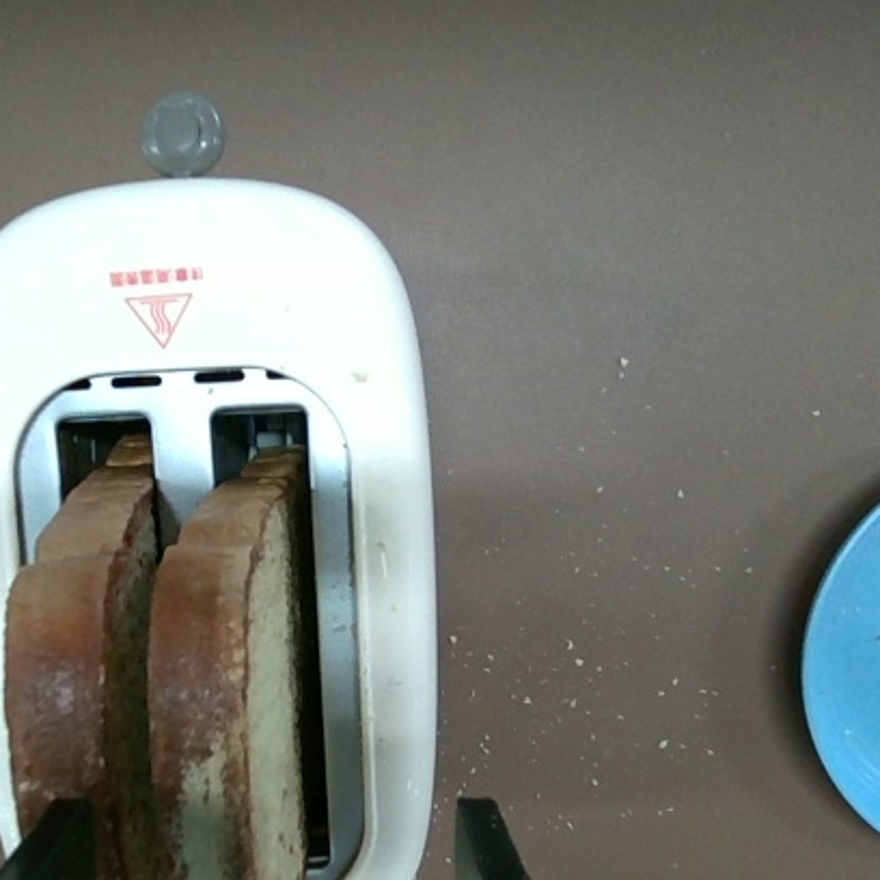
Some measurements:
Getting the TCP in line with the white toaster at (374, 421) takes 2cm right and 8cm up.
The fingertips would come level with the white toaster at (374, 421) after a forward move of 6cm.
